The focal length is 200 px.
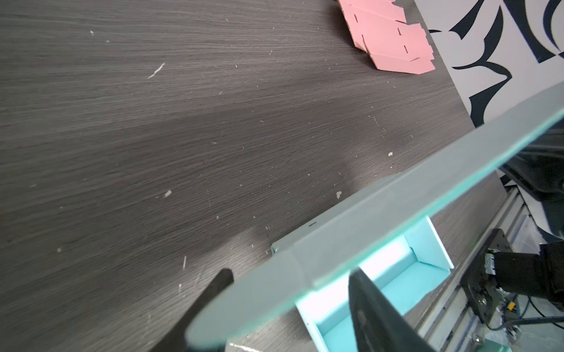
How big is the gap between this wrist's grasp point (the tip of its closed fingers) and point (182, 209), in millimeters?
127

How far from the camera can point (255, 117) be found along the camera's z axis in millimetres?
233

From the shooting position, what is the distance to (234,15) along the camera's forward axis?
0.840ft

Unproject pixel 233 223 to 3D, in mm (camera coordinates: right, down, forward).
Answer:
(-55, 51, 193)

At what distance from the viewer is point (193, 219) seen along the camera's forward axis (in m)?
0.18

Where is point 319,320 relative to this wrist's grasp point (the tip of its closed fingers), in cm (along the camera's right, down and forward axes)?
(3.3, 9.9, 11.2)

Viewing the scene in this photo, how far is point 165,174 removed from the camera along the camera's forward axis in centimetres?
17.8

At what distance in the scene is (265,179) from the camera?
0.720ft

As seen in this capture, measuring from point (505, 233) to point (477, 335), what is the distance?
25.6 cm

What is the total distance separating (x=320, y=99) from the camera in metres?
0.29

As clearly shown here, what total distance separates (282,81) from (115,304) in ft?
0.86

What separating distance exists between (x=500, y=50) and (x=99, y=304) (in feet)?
2.73

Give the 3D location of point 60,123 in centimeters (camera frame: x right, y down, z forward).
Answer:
(-18.0, -3.3, 15.4)

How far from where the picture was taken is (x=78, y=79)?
166 mm

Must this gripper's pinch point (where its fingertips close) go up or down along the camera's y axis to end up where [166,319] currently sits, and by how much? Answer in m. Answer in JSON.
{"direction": "down", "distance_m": 0.060}

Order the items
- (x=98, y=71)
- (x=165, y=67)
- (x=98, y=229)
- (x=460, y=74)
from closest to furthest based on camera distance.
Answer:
(x=98, y=229)
(x=98, y=71)
(x=165, y=67)
(x=460, y=74)

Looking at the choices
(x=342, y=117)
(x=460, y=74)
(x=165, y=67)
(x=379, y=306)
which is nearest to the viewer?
(x=379, y=306)

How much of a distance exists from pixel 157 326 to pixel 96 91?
18.8cm

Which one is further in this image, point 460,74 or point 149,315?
point 460,74

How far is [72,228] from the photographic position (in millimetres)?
143

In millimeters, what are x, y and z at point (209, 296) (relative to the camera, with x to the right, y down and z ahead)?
(-31, 46, 76)

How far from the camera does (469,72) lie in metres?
0.55

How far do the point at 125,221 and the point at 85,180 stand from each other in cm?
4.2

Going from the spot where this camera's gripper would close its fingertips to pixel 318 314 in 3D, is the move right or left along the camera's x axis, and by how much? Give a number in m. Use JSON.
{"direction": "right", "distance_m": 0.032}

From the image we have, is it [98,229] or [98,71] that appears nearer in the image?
[98,229]

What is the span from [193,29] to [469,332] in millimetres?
547

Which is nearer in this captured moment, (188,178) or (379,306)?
(379,306)
